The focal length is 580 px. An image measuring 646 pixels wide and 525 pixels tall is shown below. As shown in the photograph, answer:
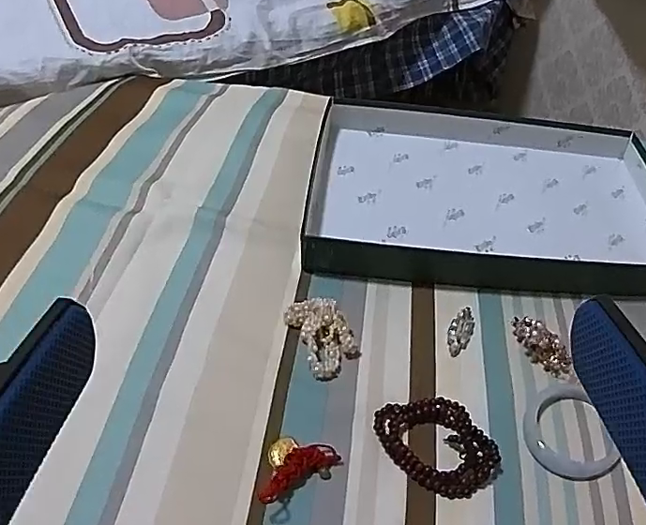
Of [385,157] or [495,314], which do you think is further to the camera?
[385,157]

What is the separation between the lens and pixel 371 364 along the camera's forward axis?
14.71 inches

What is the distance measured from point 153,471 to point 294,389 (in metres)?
0.101

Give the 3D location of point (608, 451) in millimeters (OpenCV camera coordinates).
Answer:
(176, 128, 322)

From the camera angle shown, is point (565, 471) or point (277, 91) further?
point (277, 91)

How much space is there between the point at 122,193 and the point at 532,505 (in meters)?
0.395

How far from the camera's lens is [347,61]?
0.951 metres

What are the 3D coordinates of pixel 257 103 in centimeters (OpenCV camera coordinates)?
(-7.4, -17.5, 62.3)

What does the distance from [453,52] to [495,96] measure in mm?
349

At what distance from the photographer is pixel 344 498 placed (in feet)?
0.990

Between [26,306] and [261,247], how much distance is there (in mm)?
184

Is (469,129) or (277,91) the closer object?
(469,129)

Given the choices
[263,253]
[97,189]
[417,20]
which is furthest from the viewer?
[417,20]

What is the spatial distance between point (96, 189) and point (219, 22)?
1.379 feet

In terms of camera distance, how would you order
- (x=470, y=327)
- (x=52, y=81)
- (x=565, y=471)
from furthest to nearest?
1. (x=52, y=81)
2. (x=470, y=327)
3. (x=565, y=471)

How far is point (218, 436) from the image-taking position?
1.065 ft

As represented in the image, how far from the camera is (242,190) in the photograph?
1.629 ft

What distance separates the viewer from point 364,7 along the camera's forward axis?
886 millimetres

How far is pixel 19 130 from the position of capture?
0.540 meters

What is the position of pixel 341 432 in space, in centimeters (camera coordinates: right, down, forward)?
(1.1, 10.2, 33.3)

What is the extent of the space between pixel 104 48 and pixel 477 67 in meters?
0.839

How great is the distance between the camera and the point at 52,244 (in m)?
0.425

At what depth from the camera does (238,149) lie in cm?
54.3
